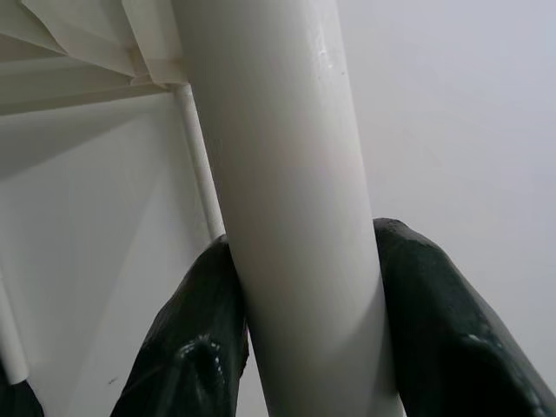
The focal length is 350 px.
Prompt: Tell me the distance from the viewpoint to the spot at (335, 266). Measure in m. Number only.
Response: 0.066

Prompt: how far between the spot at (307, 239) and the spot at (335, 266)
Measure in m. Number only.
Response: 0.007

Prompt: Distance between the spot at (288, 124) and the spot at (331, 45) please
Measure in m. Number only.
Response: 0.017

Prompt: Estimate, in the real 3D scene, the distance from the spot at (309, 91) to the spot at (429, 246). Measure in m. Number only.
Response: 0.038

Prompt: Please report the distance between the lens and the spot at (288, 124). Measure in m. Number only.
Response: 0.063

